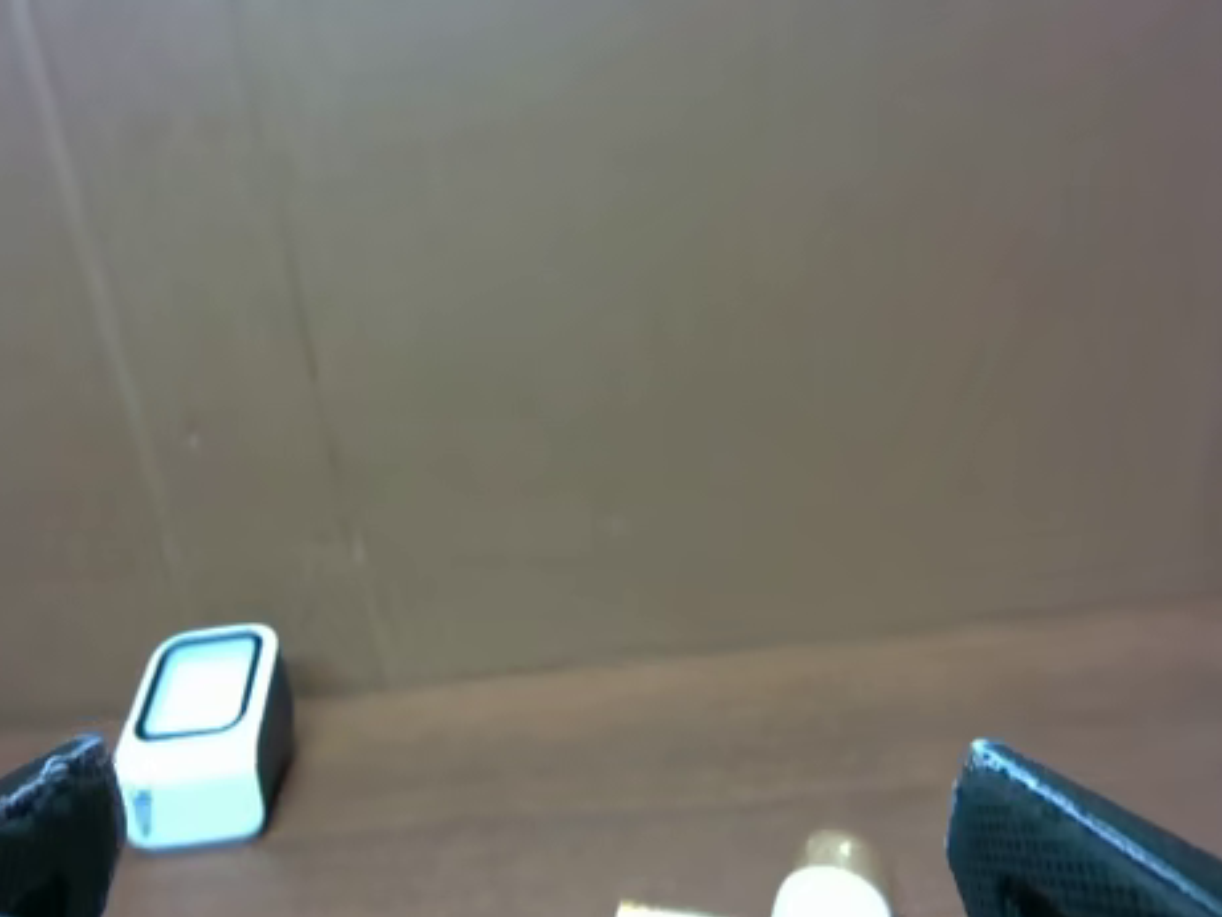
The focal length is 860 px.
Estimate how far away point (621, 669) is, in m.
0.649
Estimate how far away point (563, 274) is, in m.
0.568
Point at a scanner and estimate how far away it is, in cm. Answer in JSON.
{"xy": [202, 735], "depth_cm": 52.5}
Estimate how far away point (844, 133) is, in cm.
53.1
